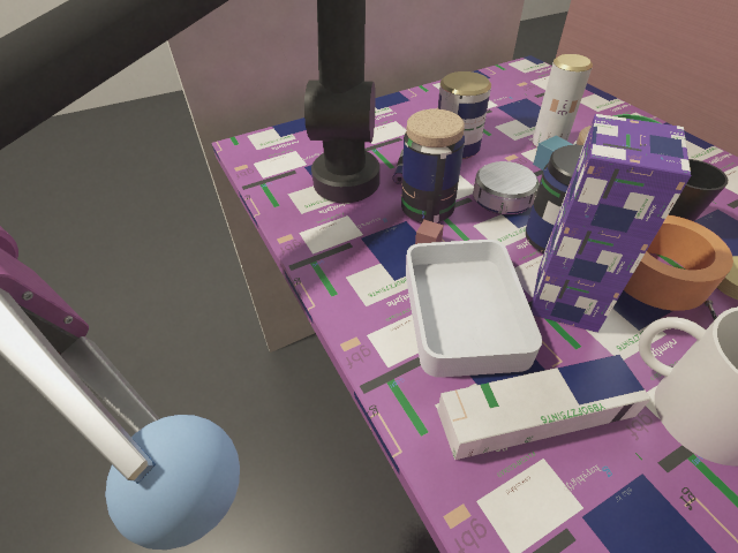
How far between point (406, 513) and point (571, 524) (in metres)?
0.752

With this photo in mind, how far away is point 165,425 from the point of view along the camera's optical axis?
0.662 feet

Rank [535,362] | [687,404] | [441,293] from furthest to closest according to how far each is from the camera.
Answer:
[441,293] → [535,362] → [687,404]

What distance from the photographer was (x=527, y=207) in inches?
24.27

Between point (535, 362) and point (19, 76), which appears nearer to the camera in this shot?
point (19, 76)

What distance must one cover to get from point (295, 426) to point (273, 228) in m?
0.723

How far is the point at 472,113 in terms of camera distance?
2.148 feet

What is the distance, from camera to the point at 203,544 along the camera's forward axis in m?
0.991

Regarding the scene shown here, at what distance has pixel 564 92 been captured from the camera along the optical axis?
25.55 inches

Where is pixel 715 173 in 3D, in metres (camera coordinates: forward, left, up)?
(0.548, -0.421, 0.125)

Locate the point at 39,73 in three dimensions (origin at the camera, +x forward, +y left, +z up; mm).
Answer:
(333, 243, 150)

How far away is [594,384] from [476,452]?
12.2 cm

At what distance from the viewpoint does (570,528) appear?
35.7 centimetres

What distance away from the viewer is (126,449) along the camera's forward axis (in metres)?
0.182

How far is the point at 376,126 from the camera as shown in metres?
0.791

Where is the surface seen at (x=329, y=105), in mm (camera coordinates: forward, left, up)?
(556, 49, 211)

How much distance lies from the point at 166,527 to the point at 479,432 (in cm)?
26.0

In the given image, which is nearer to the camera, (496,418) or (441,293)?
(496,418)

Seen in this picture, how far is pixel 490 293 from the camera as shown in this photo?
1.708ft

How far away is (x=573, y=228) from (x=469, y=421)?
7.62 inches

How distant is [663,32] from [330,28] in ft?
2.180

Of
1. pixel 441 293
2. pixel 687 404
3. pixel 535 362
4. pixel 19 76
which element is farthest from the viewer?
pixel 441 293
